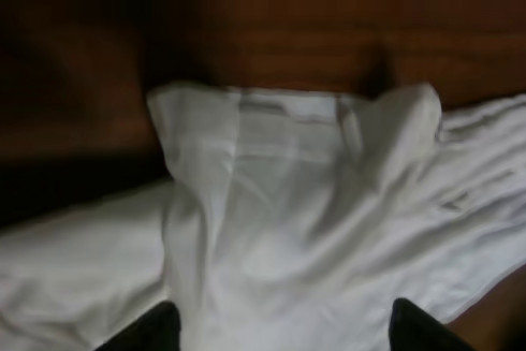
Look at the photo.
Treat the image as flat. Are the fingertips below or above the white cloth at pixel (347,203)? below
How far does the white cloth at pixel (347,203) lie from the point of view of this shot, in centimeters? 18.9
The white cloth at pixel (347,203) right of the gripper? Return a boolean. true
